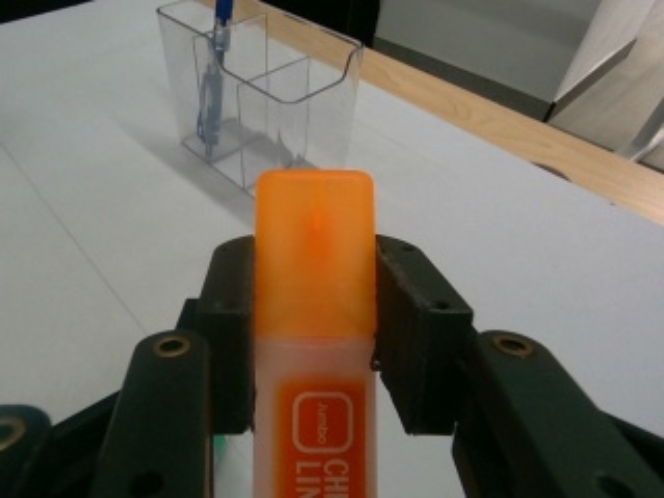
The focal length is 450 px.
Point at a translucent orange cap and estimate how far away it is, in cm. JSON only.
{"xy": [314, 202], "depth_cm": 9.6}
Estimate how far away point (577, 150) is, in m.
0.389
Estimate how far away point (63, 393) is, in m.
0.217
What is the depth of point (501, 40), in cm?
152.8
